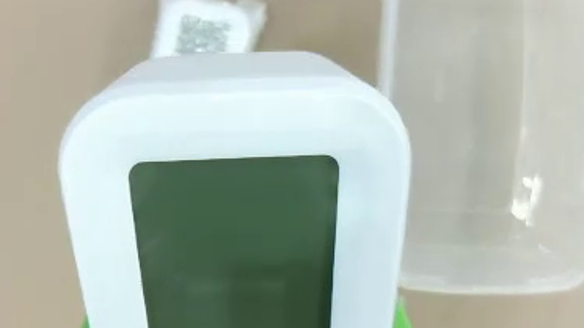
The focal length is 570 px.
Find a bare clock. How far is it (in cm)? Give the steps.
Position in the image: (233, 247)
Endpoints: (81, 288), (395, 281)
Apparent span = sqrt((395 - 81)^2 + (288 - 281)^2) = 314 px
Real span ≈ 6.1 cm
Distance = focal length * real span / apparent span = 570 * 6.1 / 314 = 11.1 cm
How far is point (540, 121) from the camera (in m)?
0.505
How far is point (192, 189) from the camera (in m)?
0.099
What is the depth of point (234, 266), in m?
0.105
